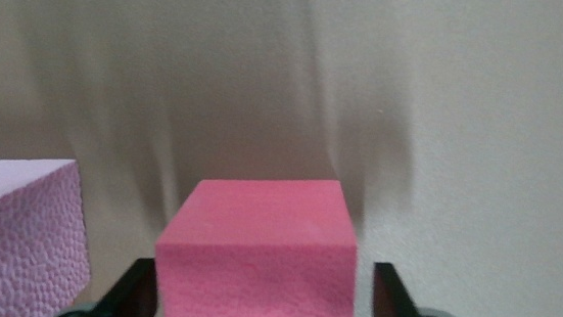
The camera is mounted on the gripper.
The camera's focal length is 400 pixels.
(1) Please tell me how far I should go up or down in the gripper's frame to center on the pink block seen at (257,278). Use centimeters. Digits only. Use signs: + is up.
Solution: 2.4
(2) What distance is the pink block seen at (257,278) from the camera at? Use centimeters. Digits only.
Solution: 11.7
